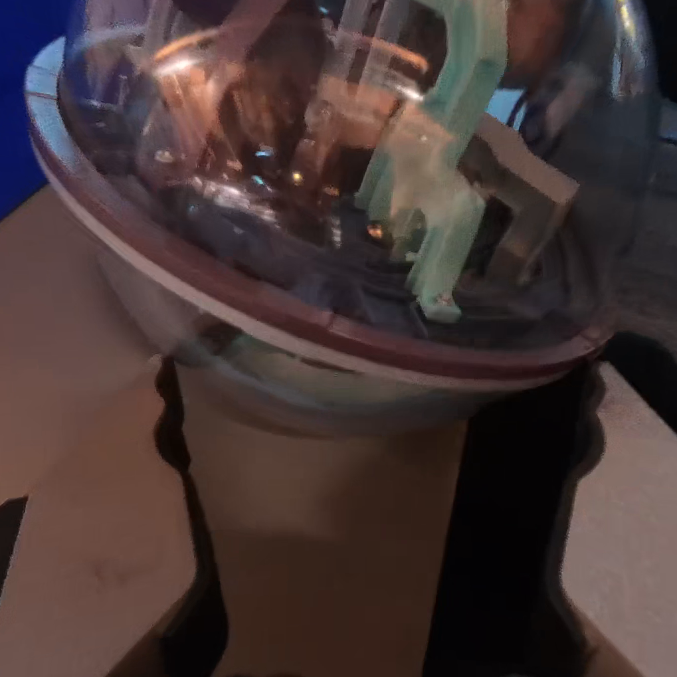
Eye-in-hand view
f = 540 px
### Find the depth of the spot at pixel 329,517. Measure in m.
Close to 0.179m.

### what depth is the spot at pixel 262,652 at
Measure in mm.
Approximately 151mm.

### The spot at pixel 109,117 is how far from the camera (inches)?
Maybe 4.0in.

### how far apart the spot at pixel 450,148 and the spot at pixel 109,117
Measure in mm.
Straight line: 59mm.

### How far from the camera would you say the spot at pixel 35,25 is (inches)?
That's 9.9in.

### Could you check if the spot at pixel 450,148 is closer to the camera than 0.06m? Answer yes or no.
No

